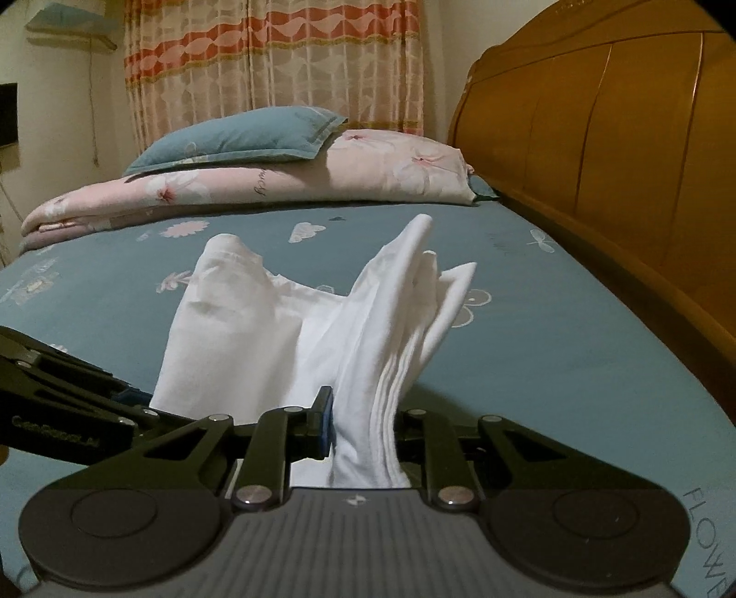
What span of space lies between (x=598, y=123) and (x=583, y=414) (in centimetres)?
53.6

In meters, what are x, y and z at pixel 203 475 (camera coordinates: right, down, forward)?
(-0.032, 0.034, 0.062)

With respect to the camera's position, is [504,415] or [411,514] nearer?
[411,514]

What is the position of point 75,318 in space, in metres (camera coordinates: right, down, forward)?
(-0.485, 0.006, 0.449)

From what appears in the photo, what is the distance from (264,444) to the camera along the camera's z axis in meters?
0.080

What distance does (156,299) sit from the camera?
0.486 meters

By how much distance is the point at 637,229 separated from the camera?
14.39 inches

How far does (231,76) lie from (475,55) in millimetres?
1694

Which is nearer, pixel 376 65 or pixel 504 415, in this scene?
pixel 504 415

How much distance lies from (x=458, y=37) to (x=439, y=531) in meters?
2.305

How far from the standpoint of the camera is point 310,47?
1.857m

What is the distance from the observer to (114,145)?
210.1 centimetres

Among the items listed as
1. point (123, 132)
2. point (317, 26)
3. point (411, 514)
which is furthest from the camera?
point (123, 132)

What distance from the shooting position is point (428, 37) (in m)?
1.793

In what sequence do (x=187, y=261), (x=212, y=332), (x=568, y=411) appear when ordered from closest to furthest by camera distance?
1. (x=212, y=332)
2. (x=568, y=411)
3. (x=187, y=261)

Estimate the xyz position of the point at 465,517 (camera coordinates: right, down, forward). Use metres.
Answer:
(0.019, 0.035, 0.050)

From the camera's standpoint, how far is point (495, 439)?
78 millimetres

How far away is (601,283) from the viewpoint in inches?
17.84

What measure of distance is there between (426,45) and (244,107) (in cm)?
138.5

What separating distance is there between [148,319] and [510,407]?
18.35 inches

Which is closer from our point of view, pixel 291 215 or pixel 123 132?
pixel 291 215

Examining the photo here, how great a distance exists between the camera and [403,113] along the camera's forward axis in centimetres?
208.2

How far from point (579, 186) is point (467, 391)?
50.3cm
